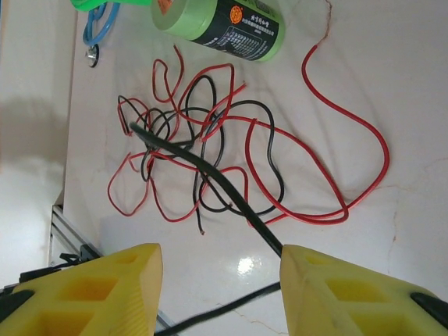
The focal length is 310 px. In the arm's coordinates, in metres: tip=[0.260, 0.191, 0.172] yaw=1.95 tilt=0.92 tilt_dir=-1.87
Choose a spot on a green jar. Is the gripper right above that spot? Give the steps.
Green jar: pixel (218, 16)
Where the gripper would land: (391, 209)
Offset right in the picture ≈ -0.085 m
Offset up in the picture ≈ 0.135 m
Picture right, in the arm's axes = (cos(yaw), sin(yaw)) = (cos(1.95), sin(1.95)) = (-0.370, 0.929)
Picture up, in the arm's axes = (-sin(yaw), cos(yaw)) = (-0.929, -0.370)
Move = offset right × picture right + offset up × picture up = -0.085 × (-0.370, 0.929) + 0.135 × (-0.929, -0.370) = (-0.094, -0.129) m
Target = tip + move = (0.260, 0.191) + (-0.094, -0.129) = (0.166, 0.062) m
Distance to move = √((-0.094)² + (-0.129)²) = 0.160 m
Lined up (within 0.02 m)? 0.160 ≥ 0.02, so no
